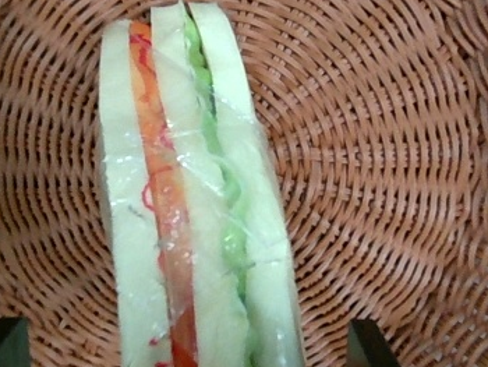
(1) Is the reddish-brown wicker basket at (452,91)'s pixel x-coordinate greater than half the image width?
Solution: yes
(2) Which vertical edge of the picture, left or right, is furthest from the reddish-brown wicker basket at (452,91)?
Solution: left
